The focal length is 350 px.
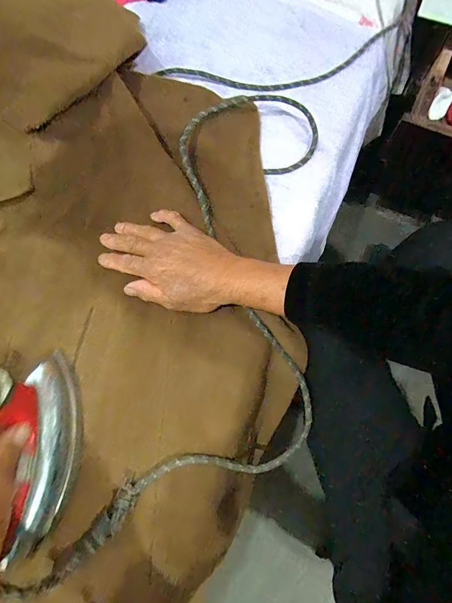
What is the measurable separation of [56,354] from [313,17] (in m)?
0.579

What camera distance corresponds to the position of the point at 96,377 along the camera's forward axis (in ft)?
1.226

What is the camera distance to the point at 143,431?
0.358 meters

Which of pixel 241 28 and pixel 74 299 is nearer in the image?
pixel 74 299

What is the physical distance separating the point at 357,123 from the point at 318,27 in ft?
0.520

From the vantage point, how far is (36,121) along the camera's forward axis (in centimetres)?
34.3

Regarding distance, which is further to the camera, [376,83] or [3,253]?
[376,83]

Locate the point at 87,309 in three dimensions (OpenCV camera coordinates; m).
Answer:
(-0.154, 0.007, 0.392)

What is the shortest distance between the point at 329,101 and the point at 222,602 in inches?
36.54

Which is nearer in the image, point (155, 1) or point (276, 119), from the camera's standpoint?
point (276, 119)

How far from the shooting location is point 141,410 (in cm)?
36.4

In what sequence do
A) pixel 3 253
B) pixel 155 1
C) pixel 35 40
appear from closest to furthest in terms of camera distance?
pixel 35 40, pixel 3 253, pixel 155 1

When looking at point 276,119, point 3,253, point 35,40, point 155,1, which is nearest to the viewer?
point 35,40

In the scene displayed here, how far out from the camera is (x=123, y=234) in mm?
406

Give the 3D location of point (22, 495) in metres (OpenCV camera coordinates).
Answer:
(-0.170, 0.162, 0.307)

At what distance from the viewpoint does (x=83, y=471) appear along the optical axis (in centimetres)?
34.0

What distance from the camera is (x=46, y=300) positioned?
39.2 centimetres

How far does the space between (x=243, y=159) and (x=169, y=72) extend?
6.84 inches

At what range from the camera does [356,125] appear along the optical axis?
18.97 inches

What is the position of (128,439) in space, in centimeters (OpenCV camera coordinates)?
(-9.6, 13.5, 35.5)

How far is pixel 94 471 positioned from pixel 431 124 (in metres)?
0.658

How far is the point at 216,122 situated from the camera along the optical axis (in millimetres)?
415

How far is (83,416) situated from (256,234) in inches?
10.70
